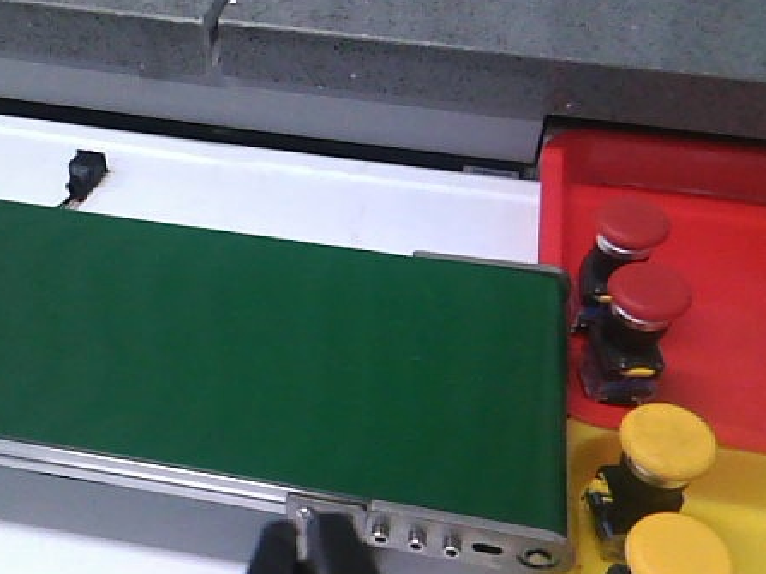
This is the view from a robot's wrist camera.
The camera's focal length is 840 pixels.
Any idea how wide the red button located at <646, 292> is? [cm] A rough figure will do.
4
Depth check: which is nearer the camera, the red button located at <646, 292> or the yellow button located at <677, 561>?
yellow button
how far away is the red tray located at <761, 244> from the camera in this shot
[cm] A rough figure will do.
54
